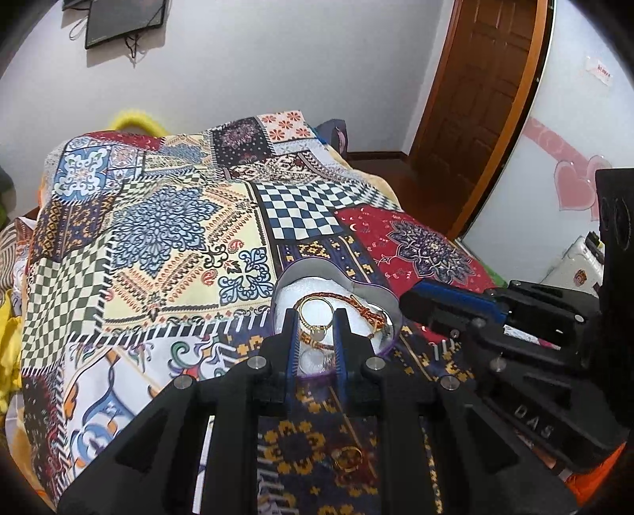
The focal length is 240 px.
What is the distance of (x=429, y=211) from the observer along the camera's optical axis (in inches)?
63.34

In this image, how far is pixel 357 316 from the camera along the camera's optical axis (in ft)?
0.603

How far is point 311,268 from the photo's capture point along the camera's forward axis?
0.203 m

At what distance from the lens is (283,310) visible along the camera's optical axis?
181 millimetres

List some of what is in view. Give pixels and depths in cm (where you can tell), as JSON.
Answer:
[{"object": "pale stone", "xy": [315, 316], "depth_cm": 18.1}, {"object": "heart-shaped purple box", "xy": [378, 290], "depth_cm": 18.8}, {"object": "brown door", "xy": [476, 98], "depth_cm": 118.8}, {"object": "patchwork bedspread", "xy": [166, 238], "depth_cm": 21.2}, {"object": "braided red-gold bracelet", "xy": [371, 313]}]

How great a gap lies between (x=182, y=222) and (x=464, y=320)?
0.834 feet

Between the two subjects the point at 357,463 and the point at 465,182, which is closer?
the point at 357,463

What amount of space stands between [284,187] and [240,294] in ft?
0.560

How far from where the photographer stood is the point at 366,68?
1.248 metres

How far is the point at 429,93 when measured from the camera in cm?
152.3

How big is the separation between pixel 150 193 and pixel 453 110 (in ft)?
6.481

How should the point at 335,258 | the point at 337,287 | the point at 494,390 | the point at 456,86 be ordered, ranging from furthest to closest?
the point at 456,86 → the point at 335,258 → the point at 337,287 → the point at 494,390

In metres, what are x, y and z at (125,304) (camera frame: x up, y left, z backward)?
(-0.043, 0.169, -0.161)

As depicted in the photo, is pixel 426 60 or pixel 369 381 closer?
pixel 369 381

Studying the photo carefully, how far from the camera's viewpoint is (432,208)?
1.643 meters

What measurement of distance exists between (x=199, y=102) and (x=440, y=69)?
1763mm

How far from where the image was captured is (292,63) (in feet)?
3.416

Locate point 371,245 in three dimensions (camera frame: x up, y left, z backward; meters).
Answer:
(0.012, -0.058, -0.262)
